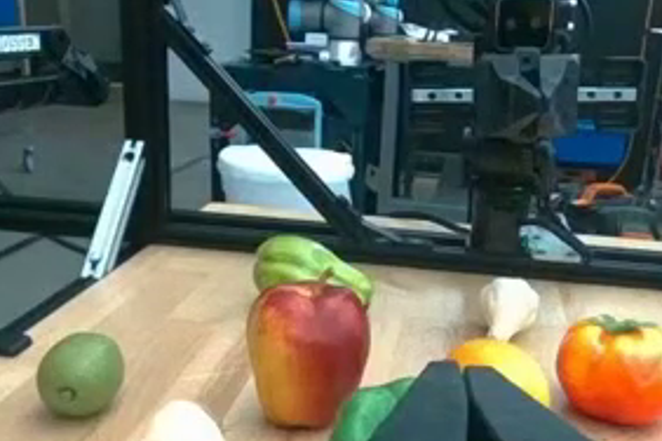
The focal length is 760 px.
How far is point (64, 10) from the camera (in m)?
4.590
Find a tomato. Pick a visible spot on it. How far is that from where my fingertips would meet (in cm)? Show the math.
Where the fingertips would meet: pixel (468, 393), depth: about 10.9 cm
Tomato: pixel (620, 362), depth: about 47.1 cm
Ahead = object depth - fingertip depth = 47.1 - 10.9 = 36.2 cm
Right of the fingertips: about 13.0 cm
Down from the fingertips: about 4.2 cm
Distance = sqrt(ahead^2 + right^2 + down^2) = sqrt(36.2^2 + 13.0^2 + 4.2^2) = 38.7 cm
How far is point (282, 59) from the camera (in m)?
2.830
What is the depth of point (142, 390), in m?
0.496
